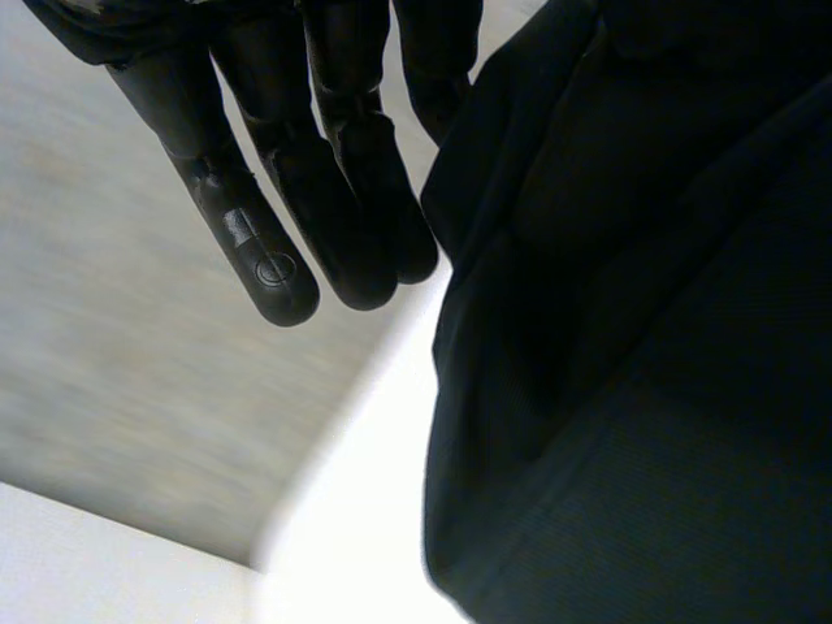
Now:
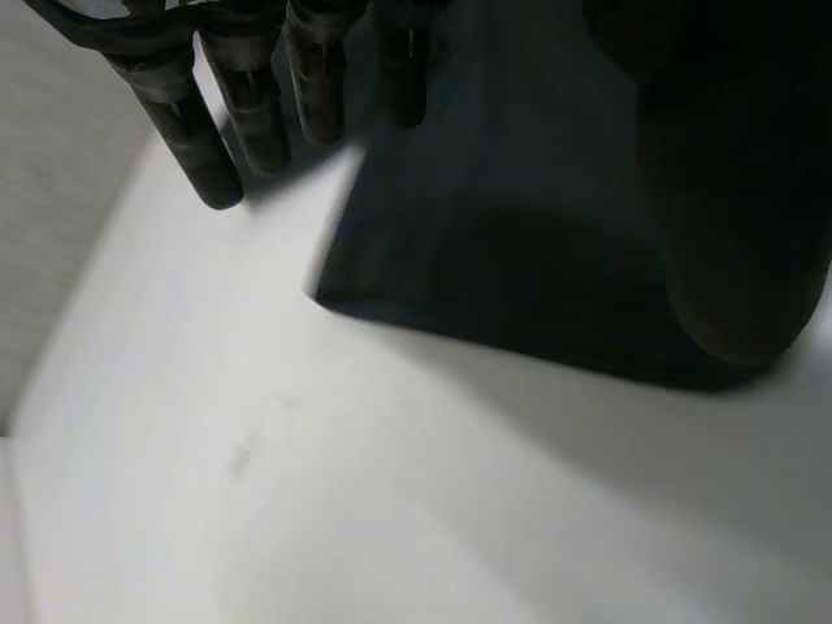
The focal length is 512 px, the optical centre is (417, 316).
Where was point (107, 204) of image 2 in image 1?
[389, 324]
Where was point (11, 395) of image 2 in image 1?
[264, 522]
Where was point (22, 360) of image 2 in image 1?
[281, 486]
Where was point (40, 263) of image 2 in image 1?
[317, 384]
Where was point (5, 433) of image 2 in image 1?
[252, 564]
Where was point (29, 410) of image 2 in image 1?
[280, 548]
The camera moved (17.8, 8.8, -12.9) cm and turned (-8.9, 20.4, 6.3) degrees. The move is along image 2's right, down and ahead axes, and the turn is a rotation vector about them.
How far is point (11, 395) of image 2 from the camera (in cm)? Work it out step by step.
In image 1: (264, 522)
Lens distortion: small
With the camera's turn undone = (264, 522) rotated by (8.9, -20.4, -6.3) degrees = (72, 490)
Parallax in y = 490 − 395 = 95 px
Pixels from centre = 490 − 316 = 174 px
Depth = (focal length × move down − pixels from centre × move ahead) ÷ parallax = (512 × 8.8 − 174 × (-12.9)) ÷ 95 = (4505.6 − (-2244.6)) ÷ 95 = 6750.2 ÷ 95 = 71.1 cm
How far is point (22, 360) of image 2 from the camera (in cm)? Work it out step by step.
In image 1: (281, 486)
Lens distortion: small
With the camera's turn undone = (281, 486) rotated by (8.9, -20.4, -6.3) degrees = (87, 448)
Parallax in y = 448 − 360 = 88 px
Pixels from centre = 448 − 316 = 132 px
Depth = (focal length × move down − pixels from centre × move ahead) ÷ parallax = (512 × 8.8 − 132 × (-12.9)) ÷ 88 = (4505.6 − (-1702.8)) ÷ 88 = 6208.4 ÷ 88 = 70.5 cm
